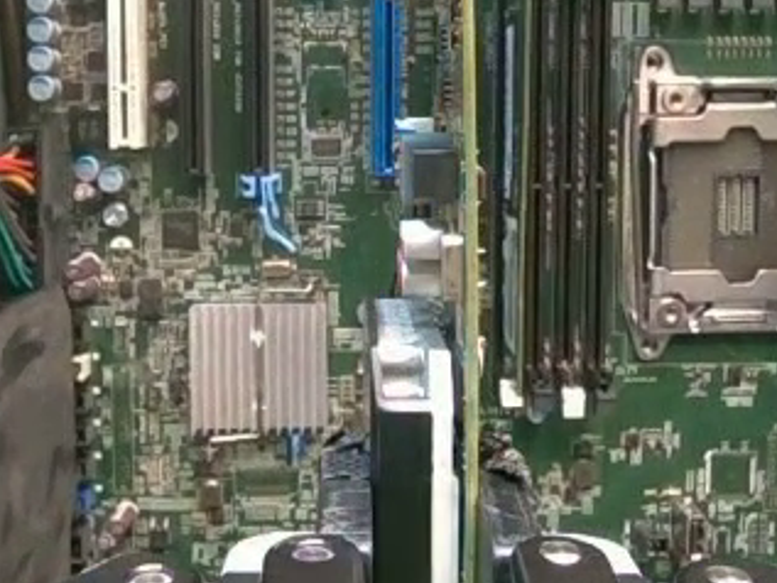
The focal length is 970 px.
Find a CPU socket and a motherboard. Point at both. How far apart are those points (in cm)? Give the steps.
CPU socket: at (731, 160), depth ≈ 31.5 cm
Motherboard: at (699, 11), depth ≈ 31.3 cm
Offset across the image ≈ 5.0 cm
Depth offset = 31.5 - 31.3 = 0.2 cm
Distance = √(offset across the image² + depth offset²) = √(5.0² + 0.2²) = 5.0 cm
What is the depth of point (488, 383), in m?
0.318
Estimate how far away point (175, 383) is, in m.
0.317
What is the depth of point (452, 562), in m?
0.124
